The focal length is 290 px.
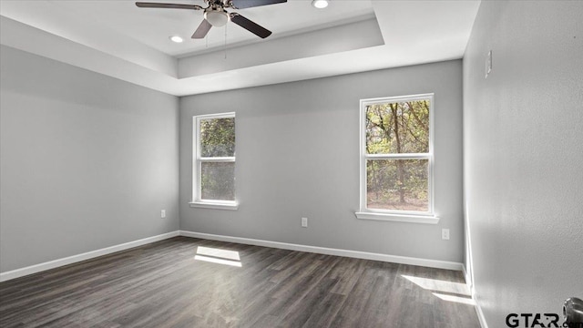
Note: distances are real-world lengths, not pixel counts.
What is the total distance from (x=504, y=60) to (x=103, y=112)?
4.57 metres

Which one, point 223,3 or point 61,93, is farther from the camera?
point 61,93

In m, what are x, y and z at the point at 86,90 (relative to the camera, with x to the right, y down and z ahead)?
(-2.75, -0.98, 3.92)

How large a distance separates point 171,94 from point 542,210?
5.32 metres

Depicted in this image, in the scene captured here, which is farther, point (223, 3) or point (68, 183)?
point (68, 183)

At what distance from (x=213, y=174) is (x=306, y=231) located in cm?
200

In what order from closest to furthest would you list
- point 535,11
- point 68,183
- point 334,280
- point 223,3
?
point 535,11 < point 223,3 < point 334,280 < point 68,183

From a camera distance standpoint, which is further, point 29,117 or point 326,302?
point 29,117

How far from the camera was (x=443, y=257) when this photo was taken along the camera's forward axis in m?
3.55

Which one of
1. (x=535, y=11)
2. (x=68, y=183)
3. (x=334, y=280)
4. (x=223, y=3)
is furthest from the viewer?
(x=68, y=183)

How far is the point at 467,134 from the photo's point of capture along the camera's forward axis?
298cm

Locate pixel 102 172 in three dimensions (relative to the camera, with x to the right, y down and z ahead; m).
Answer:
(-2.66, 0.12, 4.13)

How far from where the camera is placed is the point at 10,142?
3.21 m

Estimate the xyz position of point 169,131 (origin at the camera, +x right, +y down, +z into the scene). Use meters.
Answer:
(-2.16, -0.57, 5.21)

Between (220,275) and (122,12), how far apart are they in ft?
9.76

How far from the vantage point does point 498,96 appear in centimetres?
170

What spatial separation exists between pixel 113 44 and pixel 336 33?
8.44 ft

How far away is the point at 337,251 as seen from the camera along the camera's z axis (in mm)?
4066

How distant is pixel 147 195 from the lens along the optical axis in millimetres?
4770

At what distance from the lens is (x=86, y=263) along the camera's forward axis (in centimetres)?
374

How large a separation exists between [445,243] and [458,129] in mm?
1375

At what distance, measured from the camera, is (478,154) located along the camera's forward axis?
236cm

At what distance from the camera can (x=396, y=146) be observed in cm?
386
